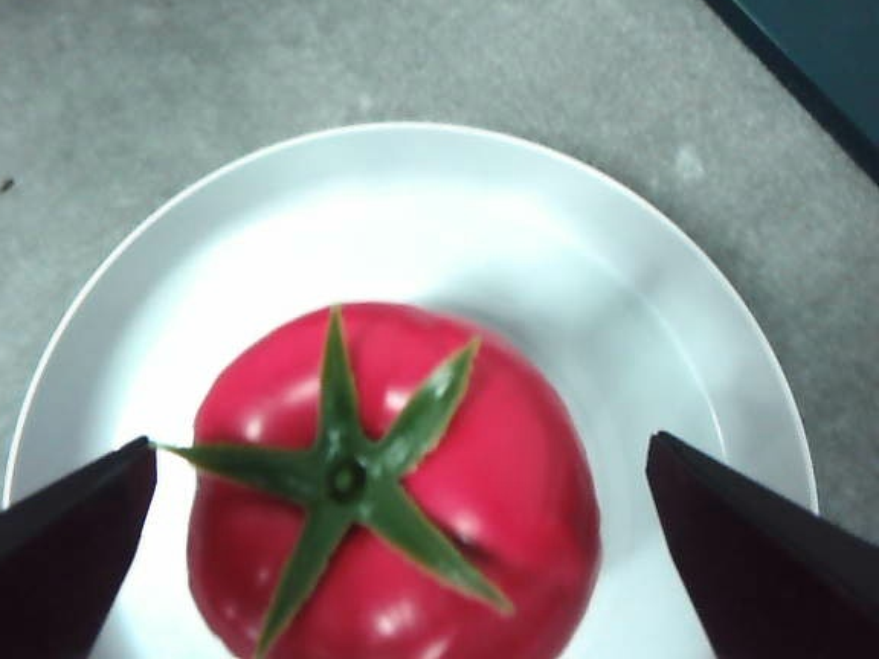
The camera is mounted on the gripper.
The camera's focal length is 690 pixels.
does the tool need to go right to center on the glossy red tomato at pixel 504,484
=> Yes.
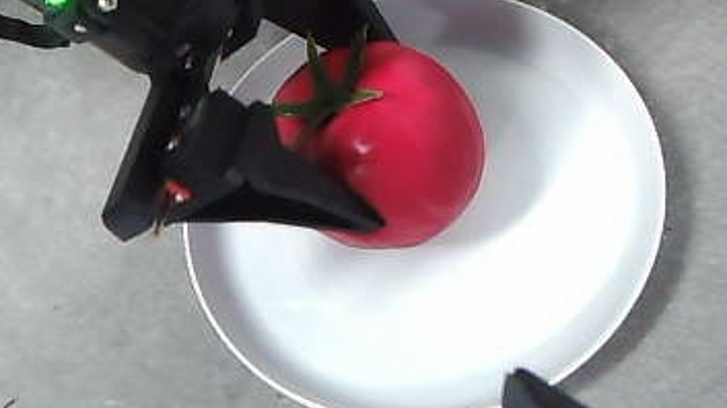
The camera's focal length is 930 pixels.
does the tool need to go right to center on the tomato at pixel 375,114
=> Yes.
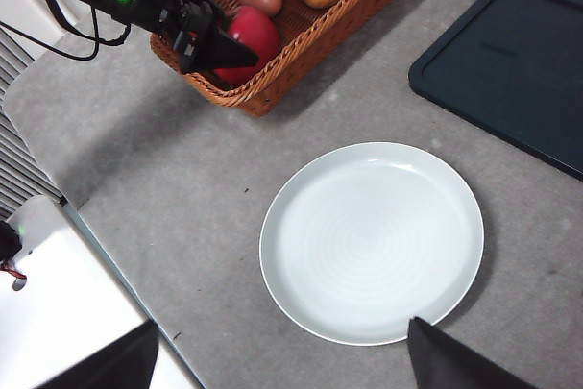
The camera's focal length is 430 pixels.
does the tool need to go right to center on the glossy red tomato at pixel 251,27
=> No.
